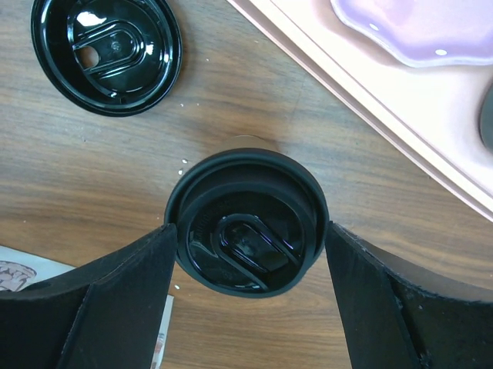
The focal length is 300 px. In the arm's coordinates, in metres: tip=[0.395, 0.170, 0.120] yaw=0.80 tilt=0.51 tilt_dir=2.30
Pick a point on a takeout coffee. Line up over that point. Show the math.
Takeout coffee: pixel (245, 246)
Where the gripper would land: (249, 225)
Offset right in the image ≈ -0.002 m
Offset up in the image ≈ -0.013 m
Image right, in the arm's axes = (cos(yaw), sin(yaw)) = (cos(0.80), sin(0.80)) = (0.697, 0.717)
Image up, in the arm's axes = (-sin(yaw), cos(yaw)) = (-0.717, 0.697)
Move = offset right · image right + offset up · image up = -0.002 · (0.697, 0.717) + (-0.013) · (-0.717, 0.697) = (0.008, -0.010) m
Goal = tip + move = (0.395, 0.170) + (0.008, -0.010) = (0.403, 0.160) m
Distance to move = √(0.008² + (-0.010)²) = 0.013 m
Lined up to begin with (within 0.02 m)? 0.013 < 0.02, so yes
